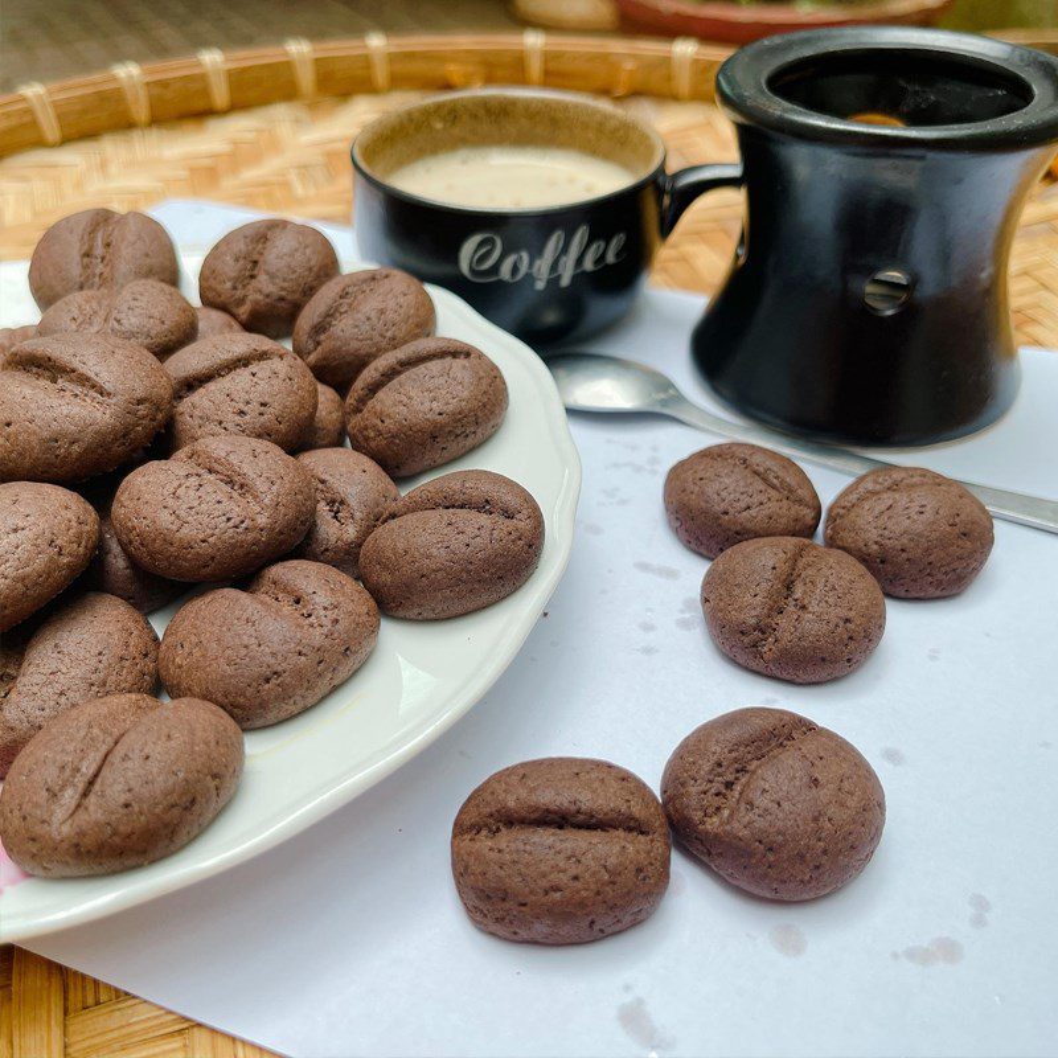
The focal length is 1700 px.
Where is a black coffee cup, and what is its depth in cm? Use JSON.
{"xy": [534, 241], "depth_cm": 43.0}
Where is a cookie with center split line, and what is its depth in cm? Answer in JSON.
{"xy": [270, 642], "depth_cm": 32.8}
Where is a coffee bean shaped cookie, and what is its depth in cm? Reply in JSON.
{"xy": [775, 804], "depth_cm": 32.0}
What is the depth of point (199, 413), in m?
0.369
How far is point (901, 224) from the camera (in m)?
0.389
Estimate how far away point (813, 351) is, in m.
0.415
